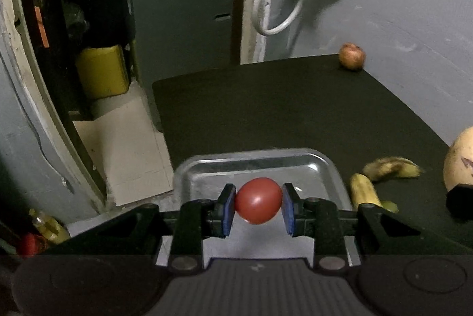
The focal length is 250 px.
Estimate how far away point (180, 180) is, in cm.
28.2
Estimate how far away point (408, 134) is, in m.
0.412
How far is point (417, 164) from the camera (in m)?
0.360
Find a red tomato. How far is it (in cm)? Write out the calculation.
Location: (258, 200)
Opposite edges: (244, 219), (273, 180)
Span in the image = √((273 − 244)² + (219 − 180)²) = 49 px
Real span ≈ 3.1 cm
Depth = focal length × real span ÷ span in the image = 250 × 3.1 ÷ 49 = 15.8 cm
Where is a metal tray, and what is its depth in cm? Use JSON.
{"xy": [201, 177], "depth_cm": 30.4}
